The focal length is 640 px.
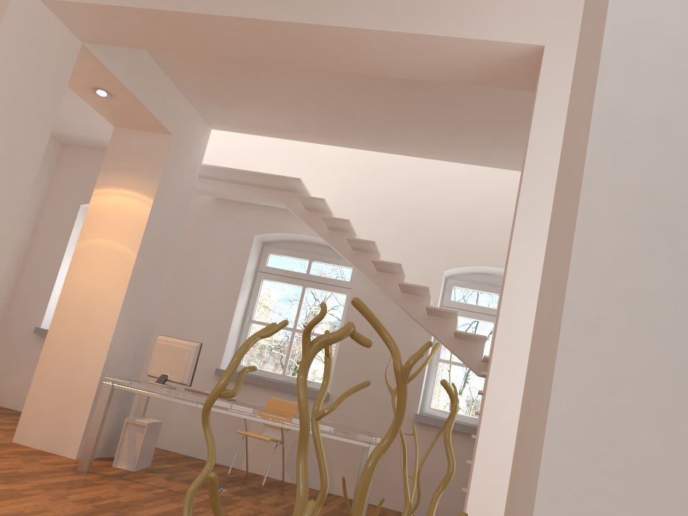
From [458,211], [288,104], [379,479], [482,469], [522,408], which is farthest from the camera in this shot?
[458,211]

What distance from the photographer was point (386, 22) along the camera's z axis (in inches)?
143

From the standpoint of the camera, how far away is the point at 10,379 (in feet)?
25.6

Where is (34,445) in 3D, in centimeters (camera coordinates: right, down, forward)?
(-265, 161, 551)

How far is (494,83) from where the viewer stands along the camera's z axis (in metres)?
3.91

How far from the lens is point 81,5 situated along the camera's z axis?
4.08 meters

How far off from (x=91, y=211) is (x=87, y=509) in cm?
299

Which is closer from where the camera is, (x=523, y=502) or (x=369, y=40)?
(x=523, y=502)

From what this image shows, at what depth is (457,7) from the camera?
357 cm

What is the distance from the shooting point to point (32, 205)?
8.17 m

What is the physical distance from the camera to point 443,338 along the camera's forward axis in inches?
251

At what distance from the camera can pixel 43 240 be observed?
8.22 metres

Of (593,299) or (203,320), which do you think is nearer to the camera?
(593,299)

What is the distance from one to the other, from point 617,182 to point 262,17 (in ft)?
11.3

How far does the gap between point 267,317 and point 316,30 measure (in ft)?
20.9

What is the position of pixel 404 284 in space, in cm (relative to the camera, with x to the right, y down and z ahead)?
(57, 25, 612)

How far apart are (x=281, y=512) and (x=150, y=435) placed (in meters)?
1.40

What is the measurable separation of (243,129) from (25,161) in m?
2.68

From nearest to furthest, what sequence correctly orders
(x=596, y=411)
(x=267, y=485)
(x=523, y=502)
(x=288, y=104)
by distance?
(x=596, y=411) < (x=523, y=502) < (x=288, y=104) < (x=267, y=485)

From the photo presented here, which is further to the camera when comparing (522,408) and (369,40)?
(369,40)

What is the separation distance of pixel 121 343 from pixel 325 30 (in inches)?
138

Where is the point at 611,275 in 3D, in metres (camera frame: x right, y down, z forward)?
(0.29, 0.02, 0.69)

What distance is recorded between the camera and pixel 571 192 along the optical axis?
2.67ft
